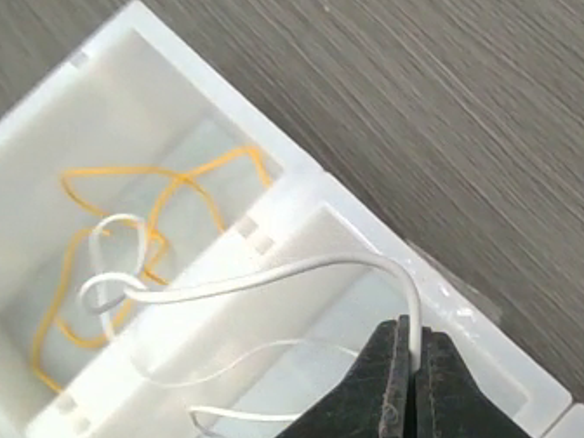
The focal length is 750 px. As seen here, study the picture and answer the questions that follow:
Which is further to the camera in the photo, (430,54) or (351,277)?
(430,54)

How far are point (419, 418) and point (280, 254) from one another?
0.183 m

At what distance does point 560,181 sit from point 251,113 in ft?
0.463

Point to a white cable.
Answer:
[329, 259]

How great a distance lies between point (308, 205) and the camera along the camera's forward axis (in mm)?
276

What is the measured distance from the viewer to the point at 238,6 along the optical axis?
16.54 inches

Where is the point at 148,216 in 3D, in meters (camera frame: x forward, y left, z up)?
(0.387, 0.068, 0.001)

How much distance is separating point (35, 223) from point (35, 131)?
5.2 centimetres

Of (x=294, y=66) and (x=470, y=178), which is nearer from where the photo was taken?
(x=470, y=178)

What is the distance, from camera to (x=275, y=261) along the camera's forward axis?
27.6cm

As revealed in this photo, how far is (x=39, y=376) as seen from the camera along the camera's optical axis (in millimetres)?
372

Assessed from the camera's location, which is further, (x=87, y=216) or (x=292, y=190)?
(x=87, y=216)

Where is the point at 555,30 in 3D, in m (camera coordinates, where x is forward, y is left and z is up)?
(0.356, -0.128, 0.093)

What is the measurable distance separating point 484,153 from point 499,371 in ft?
0.455

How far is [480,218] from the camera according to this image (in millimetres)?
335

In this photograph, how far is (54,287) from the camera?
388 millimetres

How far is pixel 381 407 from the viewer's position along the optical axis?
0.098m

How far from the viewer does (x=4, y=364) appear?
0.360 metres
